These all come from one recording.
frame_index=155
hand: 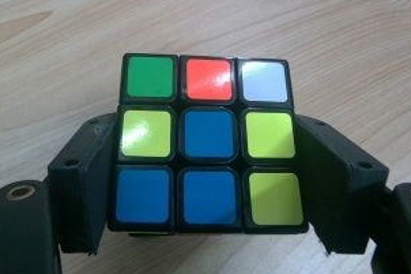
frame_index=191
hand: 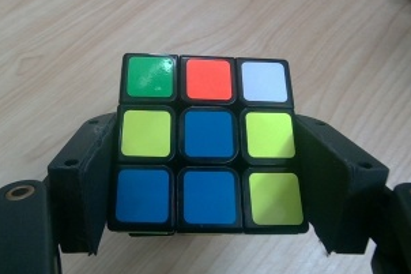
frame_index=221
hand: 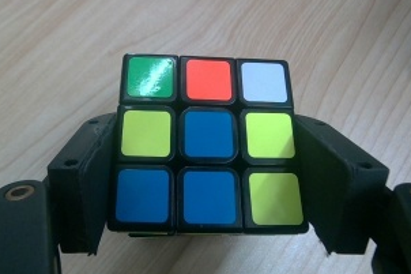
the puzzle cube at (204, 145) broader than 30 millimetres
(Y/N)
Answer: Y.
